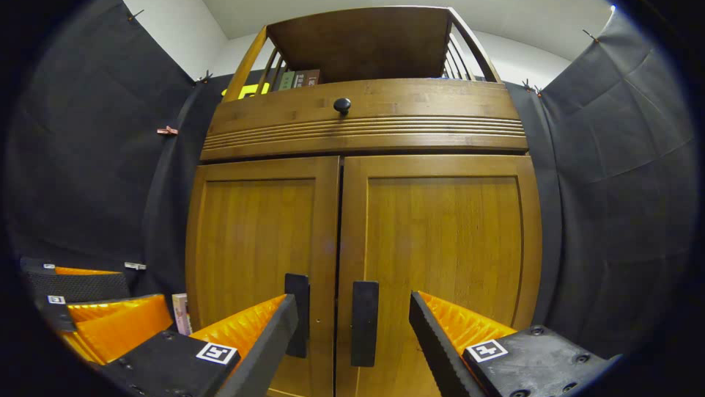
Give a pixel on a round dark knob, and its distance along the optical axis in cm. [341, 106], 32cm
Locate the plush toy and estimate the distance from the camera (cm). I don't see the plush toy anywhere in the frame.
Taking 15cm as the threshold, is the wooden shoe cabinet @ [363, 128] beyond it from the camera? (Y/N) Y.
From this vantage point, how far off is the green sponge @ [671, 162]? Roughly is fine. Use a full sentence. I can't answer that: there isn't a green sponge in the photo.
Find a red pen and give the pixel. I can't spot any red pen.
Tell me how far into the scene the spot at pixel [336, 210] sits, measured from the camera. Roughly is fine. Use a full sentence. The picture puts the spot at pixel [336, 210] at a depth of 31cm.
